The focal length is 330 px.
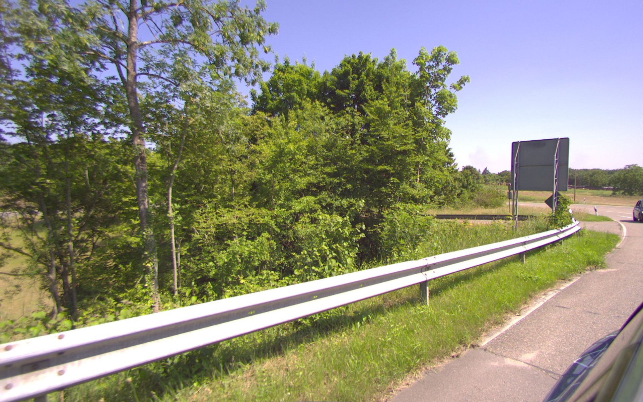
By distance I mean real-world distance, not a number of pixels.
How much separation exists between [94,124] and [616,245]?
16009 mm

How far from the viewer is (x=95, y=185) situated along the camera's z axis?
8367mm

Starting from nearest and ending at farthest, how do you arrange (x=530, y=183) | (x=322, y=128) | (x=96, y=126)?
(x=96, y=126) < (x=530, y=183) < (x=322, y=128)

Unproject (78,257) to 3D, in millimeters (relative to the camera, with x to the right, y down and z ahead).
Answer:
(-6042, 1461, 8408)

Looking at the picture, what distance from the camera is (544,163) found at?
44.1 feet

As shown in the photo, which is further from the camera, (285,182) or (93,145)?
(285,182)

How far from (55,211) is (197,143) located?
147 inches

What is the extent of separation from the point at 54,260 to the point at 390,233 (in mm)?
8665

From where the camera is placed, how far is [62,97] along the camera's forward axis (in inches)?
266

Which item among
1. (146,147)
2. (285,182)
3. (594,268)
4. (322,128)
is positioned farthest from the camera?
(322,128)

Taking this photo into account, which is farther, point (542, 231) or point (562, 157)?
point (562, 157)

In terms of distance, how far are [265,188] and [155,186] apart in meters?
3.53

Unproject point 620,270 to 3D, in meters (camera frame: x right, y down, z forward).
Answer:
(6.41, 1.50, 7.02)

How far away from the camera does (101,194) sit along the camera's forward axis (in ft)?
29.1

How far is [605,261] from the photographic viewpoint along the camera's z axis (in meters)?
7.67

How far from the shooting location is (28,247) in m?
7.71

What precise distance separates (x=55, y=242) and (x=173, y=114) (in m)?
3.97

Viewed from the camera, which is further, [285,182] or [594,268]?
[285,182]

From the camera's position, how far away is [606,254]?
897 centimetres

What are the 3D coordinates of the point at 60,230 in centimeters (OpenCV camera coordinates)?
(-620, 77, 802)

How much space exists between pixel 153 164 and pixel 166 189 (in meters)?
0.92

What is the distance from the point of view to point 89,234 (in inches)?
345

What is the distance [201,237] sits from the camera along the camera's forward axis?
359 inches
